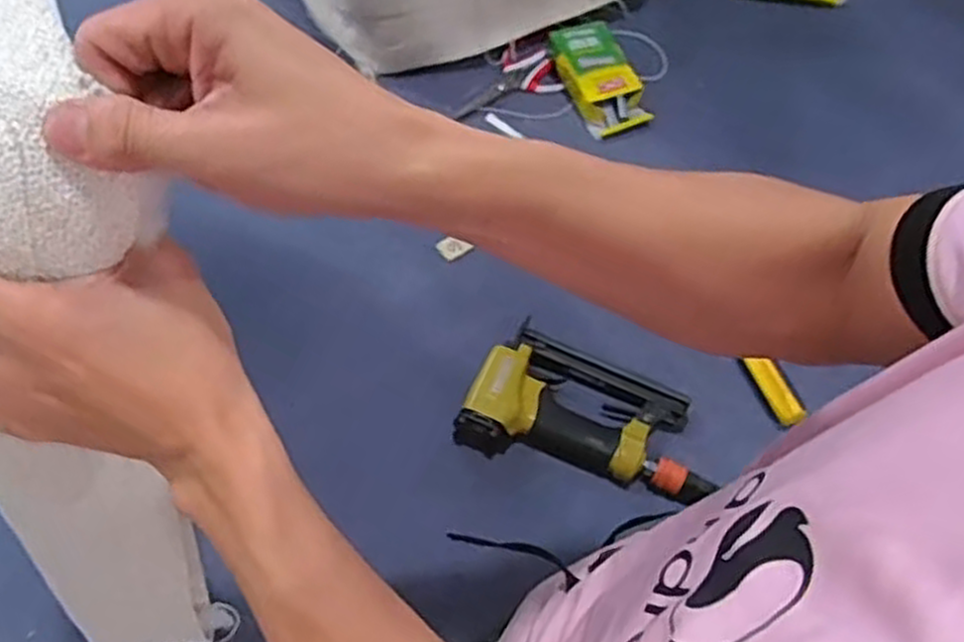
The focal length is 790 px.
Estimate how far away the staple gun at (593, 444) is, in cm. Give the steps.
Edge pixels: (475, 377), (715, 490)
True size: about 25.2 cm
Size in pixels = sqrt((715 - 475)^2 + (490 - 377)^2) = 265 px
Distance = focal length * true size / size in pixels = 790 * 25.2 / 265 = 75.1 cm
